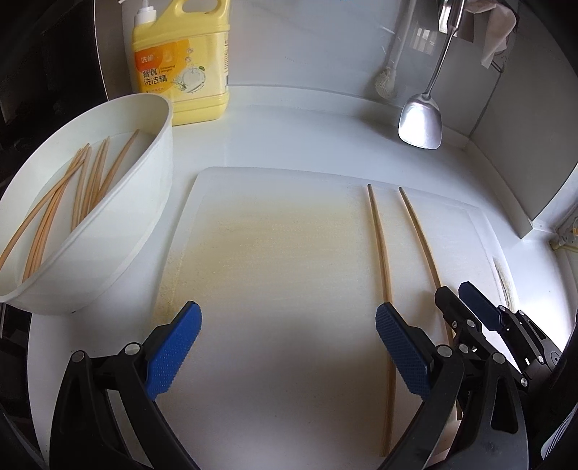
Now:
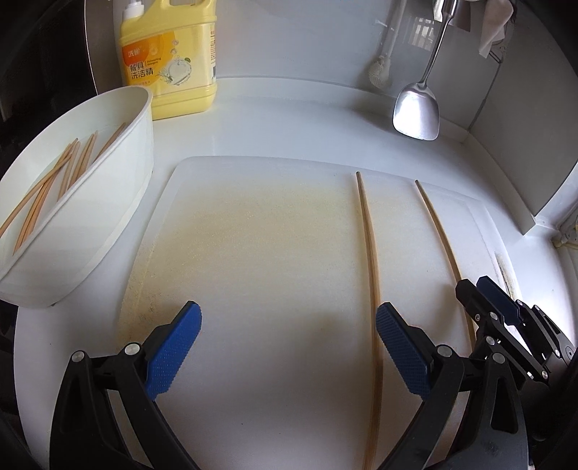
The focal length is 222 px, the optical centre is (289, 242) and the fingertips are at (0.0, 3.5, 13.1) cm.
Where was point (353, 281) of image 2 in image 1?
[367, 286]
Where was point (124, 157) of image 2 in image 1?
[151, 169]
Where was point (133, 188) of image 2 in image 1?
[157, 198]
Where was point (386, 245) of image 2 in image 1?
[396, 253]
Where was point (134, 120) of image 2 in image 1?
[160, 132]
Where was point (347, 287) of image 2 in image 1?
[362, 292]
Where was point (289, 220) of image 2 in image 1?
[308, 231]
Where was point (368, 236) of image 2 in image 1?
[380, 246]
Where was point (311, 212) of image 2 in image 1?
[328, 223]
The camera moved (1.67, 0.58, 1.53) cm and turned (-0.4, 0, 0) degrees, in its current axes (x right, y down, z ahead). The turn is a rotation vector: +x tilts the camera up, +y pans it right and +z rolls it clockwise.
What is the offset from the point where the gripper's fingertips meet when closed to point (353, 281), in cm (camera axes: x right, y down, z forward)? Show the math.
In image 1: (367, 286)
Lens distortion: too large to triangulate
Depth ≈ 14.0 cm
Right of the camera ≈ 4.2 cm
Down from the camera ≈ 2.5 cm
Offset = (right, down, depth) − fingertips = (4.2, 2.5, 14.0) − (0.0, 3.5, 13.1) = (4.2, -1.0, 0.9) cm
Is that point where the fingertips would close? maybe
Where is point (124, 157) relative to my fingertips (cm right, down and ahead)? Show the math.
In image 1: (151, 169)
Lens distortion: too large to triangulate
Depth ≈ 11.3 cm
Right of the camera ≈ -11.3 cm
Down from the camera ≈ -5.8 cm
Offset = (right, down, depth) − fingertips = (-11.3, -5.8, 11.3) − (0.0, 3.5, 13.1) = (-11.3, -9.3, -1.8) cm
Is that point where the fingertips would close? no
